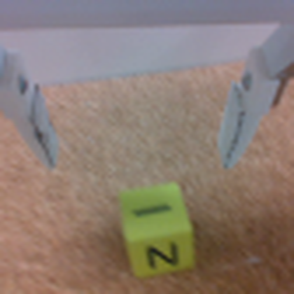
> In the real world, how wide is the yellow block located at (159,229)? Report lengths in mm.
Approx. 34 mm.
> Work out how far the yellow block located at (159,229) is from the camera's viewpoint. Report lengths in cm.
Approx. 18.9 cm.
